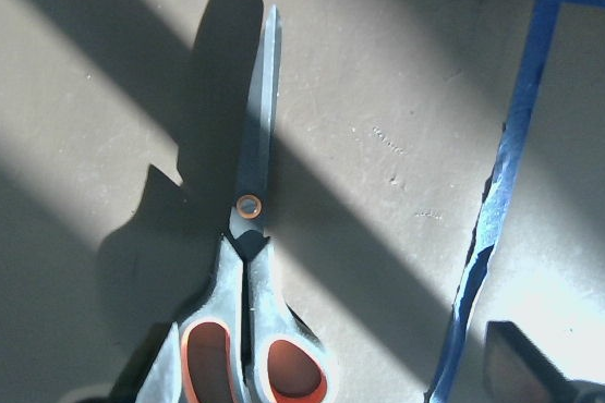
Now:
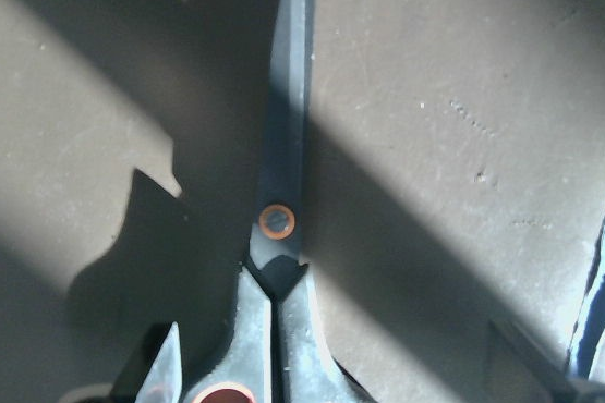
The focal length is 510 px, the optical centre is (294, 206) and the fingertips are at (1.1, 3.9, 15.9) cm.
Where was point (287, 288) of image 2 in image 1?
[254, 253]
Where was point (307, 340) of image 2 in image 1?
[267, 289]
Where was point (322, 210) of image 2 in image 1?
[281, 200]
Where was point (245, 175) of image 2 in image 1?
[228, 173]
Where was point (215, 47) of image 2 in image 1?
[210, 83]
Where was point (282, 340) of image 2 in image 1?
[250, 289]
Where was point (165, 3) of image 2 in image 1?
[176, 51]
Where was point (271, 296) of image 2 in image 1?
[243, 258]
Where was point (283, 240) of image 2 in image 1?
[253, 219]
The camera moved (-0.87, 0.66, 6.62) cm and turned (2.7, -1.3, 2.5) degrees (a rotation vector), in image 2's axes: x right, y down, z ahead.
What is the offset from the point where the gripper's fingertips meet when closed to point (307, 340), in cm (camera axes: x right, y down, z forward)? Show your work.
Same point in image 1: (267, 289)
Lens distortion: small
With the camera's turn undone = (267, 289) rotated by (-2.7, 1.3, -2.5) degrees = (283, 315)
Disparity in y = 315 − 340 = -25 px
Pixels from centre = 315 − 206 = 109 px
Depth = (focal length × move down − pixels from centre × move ahead) / disparity = (510 × 0.66 − 109 × 6.62) / (-25) = (336.6 − 721.58) / (-25) = -384.98 / (-25) = 15.4 cm
Right of the camera = (x − centre x) × depth / focal length = (307 − 294) × 15.4 / 510 = 0.4 cm
Down from the camera = (y − centre y) × depth / focal length = (340 − 206) × 15.4 / 510 = 4.0 cm
Offset = (right, down, depth) − fingertips = (0.4, 4.0, 15.4) − (1.1, 3.9, 15.9) = (-0.7, 0.1, -0.5) cm
Would closing now pinch that exact spot? yes
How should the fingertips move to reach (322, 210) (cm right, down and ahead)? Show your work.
Same point in image 1: (281, 200)
Lens distortion: small
With the camera's turn undone = (281, 200) rotated by (-2.7, 1.3, -2.5) degrees = (293, 224)
Disparity in x = 293 − 322 = -29 px
Pixels from centre = 293 − 294 = -1 px
Depth = (focal length × move right − pixels from centre × move ahead) / disparity = (510 × (-0.87) − (-1) × 6.62) / (-29) = (-443.7 − (-6.62)) / (-29) = -437.08 / (-29) = 15.1 cm
Right of the camera = (x − centre x) × depth / focal length = (322 − 294) × 15.1 / 510 = 0.8 cm
Down from the camera = (y − centre y) × depth / focal length = (210 − 206) × 15.1 / 510 = 0.1 cm
Offset = (right, down, depth) − fingertips = (0.8, 0.1, 15.1) − (1.1, 3.9, 15.9) = (-0.3, -3.8, -0.8) cm
Would closing now pinch that exact spot? no
